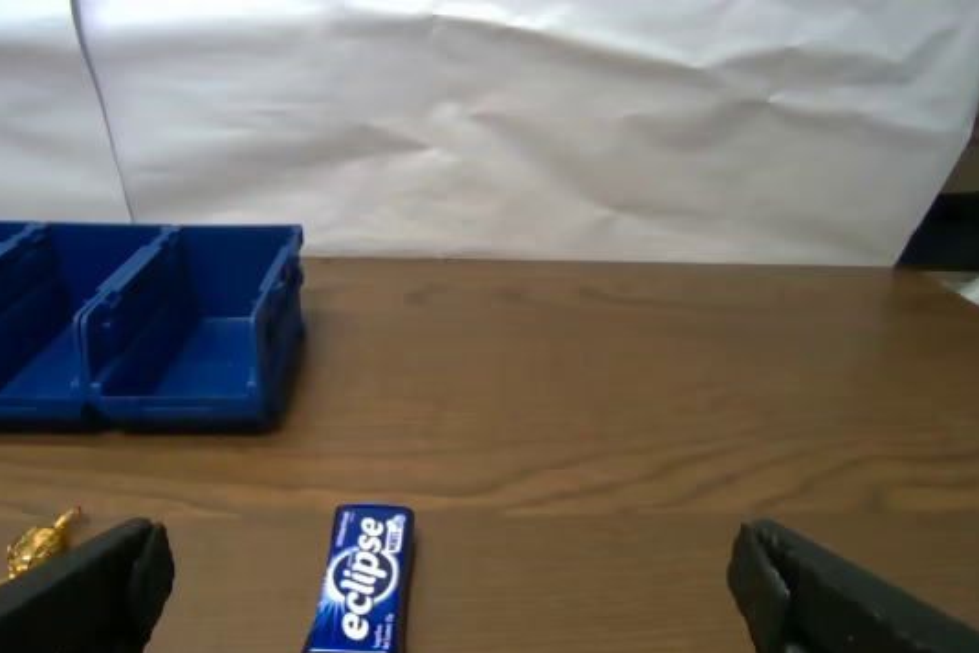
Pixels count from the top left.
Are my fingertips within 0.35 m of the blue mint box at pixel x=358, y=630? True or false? True
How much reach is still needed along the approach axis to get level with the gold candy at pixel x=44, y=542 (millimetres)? ~128 mm
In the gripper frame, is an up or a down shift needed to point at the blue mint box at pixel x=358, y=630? Down
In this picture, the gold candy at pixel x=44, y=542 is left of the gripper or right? Left
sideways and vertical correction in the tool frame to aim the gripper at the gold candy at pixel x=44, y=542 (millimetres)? Left: 201 mm / down: 149 mm
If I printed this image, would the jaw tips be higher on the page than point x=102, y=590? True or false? True
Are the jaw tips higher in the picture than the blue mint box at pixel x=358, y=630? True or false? True
